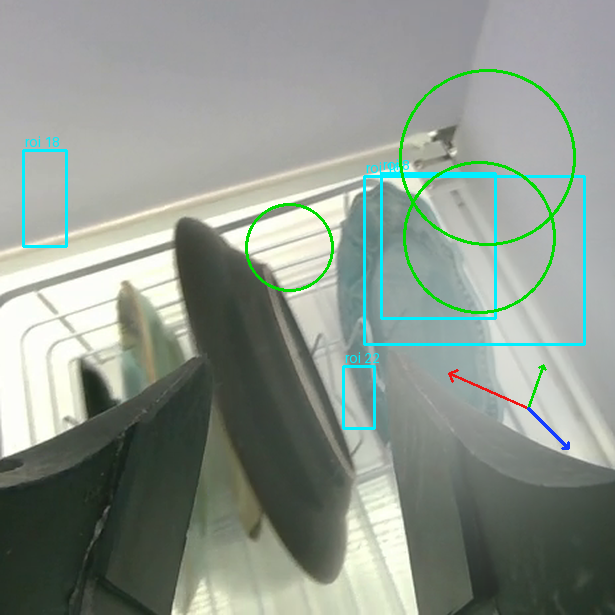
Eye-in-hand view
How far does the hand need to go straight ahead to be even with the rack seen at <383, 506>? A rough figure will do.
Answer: I'd say 5 centimetres.
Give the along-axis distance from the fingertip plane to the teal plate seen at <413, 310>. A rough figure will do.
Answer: The teal plate seen at <413, 310>: 14 centimetres.
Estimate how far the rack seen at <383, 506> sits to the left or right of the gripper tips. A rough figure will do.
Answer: Just about 6 centimetres to the right.
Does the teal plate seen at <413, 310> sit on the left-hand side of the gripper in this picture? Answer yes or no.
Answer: no
